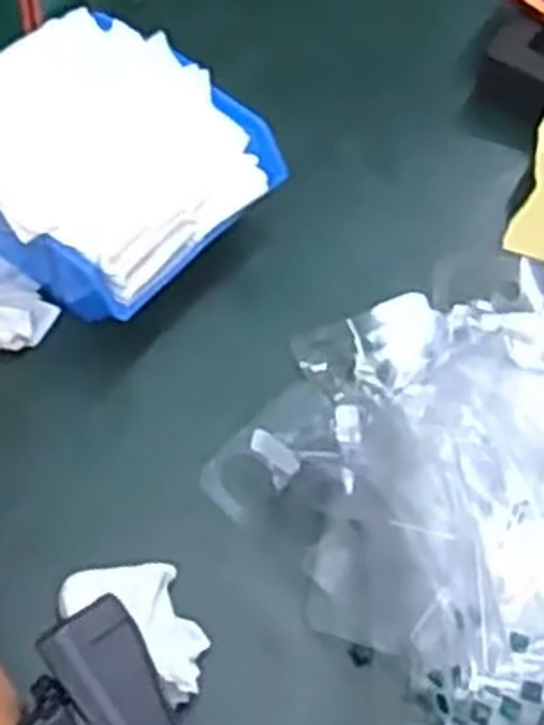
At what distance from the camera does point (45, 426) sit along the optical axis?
0.506 m

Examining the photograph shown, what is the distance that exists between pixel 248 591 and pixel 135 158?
20.7 cm

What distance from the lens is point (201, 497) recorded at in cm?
49.0

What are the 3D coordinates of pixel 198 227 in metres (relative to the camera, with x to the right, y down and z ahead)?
(-0.035, -0.064, 0.506)

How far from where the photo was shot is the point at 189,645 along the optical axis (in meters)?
0.449

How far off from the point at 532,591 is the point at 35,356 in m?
0.253

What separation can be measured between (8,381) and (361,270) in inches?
7.43

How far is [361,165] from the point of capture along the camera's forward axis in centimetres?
59.5

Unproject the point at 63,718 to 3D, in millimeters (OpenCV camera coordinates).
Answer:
(-65, 111, 355)

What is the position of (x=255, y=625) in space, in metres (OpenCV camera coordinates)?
(-0.006, 0.108, 0.459)

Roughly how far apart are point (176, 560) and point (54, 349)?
0.125 m

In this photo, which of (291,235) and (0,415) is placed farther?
(291,235)

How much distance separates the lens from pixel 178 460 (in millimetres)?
502

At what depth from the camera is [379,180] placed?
591mm

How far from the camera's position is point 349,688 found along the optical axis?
0.454 m

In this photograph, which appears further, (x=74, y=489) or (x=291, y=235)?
(x=291, y=235)

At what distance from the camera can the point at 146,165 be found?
1.684 feet

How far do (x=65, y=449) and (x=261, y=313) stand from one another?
0.119 meters

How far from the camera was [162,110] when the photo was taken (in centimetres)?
52.5

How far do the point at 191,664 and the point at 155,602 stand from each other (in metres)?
0.029

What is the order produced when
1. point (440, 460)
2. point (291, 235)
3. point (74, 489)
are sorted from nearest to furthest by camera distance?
point (440, 460), point (74, 489), point (291, 235)

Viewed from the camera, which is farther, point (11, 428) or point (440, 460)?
point (11, 428)

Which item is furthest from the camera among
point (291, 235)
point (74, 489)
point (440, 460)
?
point (291, 235)
